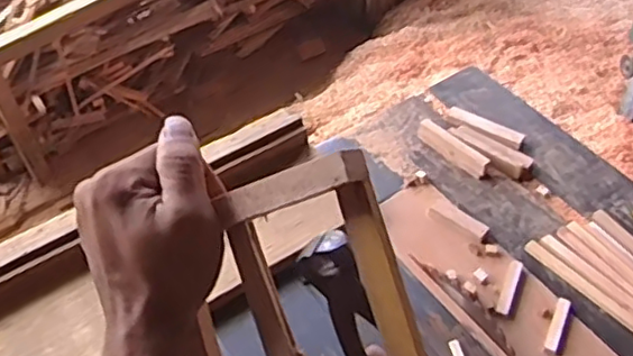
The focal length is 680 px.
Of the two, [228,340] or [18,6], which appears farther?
[18,6]

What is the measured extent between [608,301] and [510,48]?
167.2cm

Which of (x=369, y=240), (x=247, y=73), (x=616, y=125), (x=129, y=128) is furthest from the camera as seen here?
(x=247, y=73)

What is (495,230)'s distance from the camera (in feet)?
3.361

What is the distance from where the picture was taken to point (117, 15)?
85.55 inches

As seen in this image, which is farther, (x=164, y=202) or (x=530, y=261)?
(x=530, y=261)

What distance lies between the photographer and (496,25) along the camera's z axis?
254.8 cm

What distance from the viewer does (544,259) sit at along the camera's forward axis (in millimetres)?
973

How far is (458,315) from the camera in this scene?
92.4 cm

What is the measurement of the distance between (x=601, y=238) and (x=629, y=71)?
3.326 feet

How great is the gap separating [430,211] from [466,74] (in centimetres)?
33.3

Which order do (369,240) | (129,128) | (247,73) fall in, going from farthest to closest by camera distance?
(247,73) > (129,128) > (369,240)

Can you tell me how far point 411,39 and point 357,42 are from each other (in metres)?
0.382

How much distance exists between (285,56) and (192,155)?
7.714 feet

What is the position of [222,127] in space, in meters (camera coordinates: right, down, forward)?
(-0.342, -0.187, 2.555)

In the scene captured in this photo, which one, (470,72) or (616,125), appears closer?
(470,72)

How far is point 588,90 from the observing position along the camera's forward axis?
2.246 m

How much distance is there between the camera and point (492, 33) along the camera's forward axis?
250.1cm

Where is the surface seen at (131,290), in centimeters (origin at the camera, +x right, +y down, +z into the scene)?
(-9.1, 5.6, 34.7)

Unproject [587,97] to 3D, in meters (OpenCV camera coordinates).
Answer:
(0.906, -0.270, 2.214)

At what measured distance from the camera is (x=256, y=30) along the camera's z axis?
2.523 meters

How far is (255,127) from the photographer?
1125 millimetres

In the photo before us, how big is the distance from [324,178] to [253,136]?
2.639ft
